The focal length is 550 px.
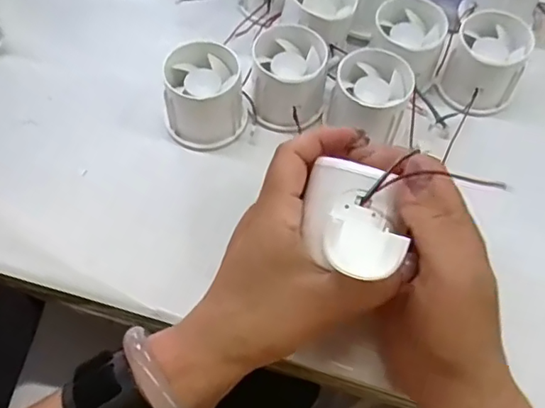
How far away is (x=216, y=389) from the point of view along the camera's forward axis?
0.894 ft

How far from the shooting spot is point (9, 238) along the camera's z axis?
37.1cm

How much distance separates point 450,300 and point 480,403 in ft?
0.169

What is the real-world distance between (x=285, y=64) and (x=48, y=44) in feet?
0.630

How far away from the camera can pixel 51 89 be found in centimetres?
42.0

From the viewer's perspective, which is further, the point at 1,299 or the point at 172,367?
the point at 1,299

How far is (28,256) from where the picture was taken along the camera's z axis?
369mm

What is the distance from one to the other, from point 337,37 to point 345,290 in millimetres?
217

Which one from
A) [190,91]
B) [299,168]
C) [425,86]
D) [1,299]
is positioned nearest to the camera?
[299,168]

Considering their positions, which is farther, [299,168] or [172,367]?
[299,168]

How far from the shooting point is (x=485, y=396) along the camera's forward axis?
0.257 meters

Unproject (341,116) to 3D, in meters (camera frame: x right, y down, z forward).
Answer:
(0.046, -0.058, 0.369)

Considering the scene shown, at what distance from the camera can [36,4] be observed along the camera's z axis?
45.3cm

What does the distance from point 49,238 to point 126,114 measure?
0.340 ft

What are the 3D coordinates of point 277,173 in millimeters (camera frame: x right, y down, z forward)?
(2, -16, 288)

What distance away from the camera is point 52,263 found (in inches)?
14.71

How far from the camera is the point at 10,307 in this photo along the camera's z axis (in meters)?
0.803

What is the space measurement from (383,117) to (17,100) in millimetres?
272

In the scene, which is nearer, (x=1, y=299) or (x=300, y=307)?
(x=300, y=307)

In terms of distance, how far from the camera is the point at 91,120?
1.351 ft

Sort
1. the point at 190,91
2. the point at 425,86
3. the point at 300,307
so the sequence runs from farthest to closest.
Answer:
the point at 425,86 → the point at 190,91 → the point at 300,307

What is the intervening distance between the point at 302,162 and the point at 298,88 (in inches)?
3.71

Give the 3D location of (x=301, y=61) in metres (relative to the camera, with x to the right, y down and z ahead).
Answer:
(0.020, -0.098, 0.382)
